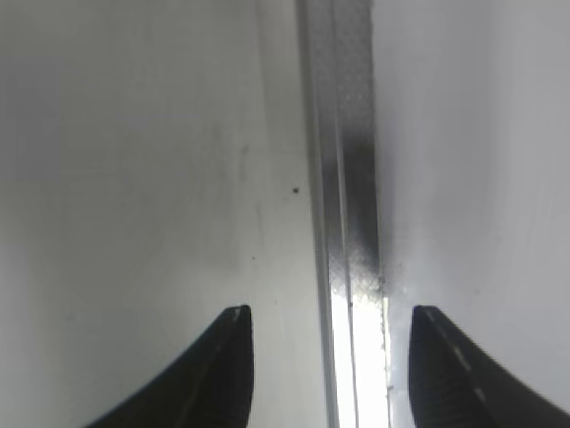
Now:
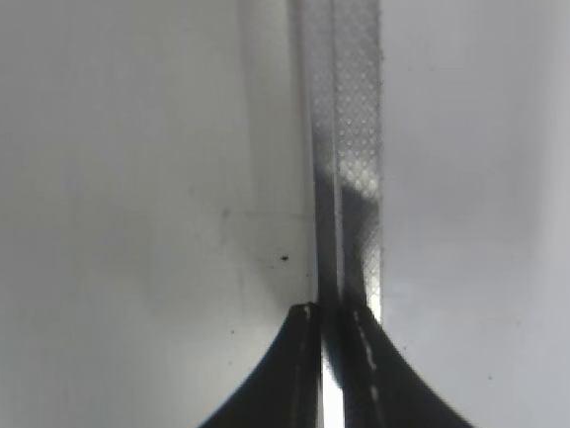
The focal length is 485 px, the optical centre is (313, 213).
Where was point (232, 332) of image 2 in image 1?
[252, 258]
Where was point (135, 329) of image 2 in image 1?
[170, 255]
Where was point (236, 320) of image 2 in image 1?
[255, 247]
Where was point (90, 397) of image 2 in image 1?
[131, 317]
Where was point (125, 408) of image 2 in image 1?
[161, 327]
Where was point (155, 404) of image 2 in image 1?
[187, 323]
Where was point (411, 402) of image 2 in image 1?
on the gripper
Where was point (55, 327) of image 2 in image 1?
[103, 253]
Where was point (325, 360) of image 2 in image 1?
[332, 278]
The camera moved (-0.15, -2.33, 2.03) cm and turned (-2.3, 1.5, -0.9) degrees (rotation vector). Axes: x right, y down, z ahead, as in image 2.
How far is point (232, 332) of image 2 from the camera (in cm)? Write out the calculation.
Match in image 1: (252, 258)
Lens distortion: small
With the camera's turn undone = (252, 258) rotated by (2.3, -1.5, 0.9) degrees = (239, 237)
Shift in y = 237 - 332 = -95 px
Pixels from centre = 237 - 213 = 24 px
Depth = (focal length * move down - pixels from centre * move ahead) / shift = (485 * (-2.33) - 24 * 2.03) / (-95) = (-1130.05 - 48.72) / (-95) = -1178.77 / (-95) = 12.4 cm
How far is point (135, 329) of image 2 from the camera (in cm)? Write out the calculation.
Match in image 1: (170, 255)
Lens distortion: small
With the camera's turn undone = (170, 255) rotated by (2.3, -1.5, 0.9) degrees = (156, 233)
Shift in y = 233 - 329 = -96 px
Pixels from centre = 233 - 213 = 20 px
Depth = (focal length * move down - pixels from centre * move ahead) / shift = (485 * (-2.33) - 20 * 2.03) / (-96) = (-1130.05 - 40.6) / (-96) = -1170.65 / (-96) = 12.2 cm
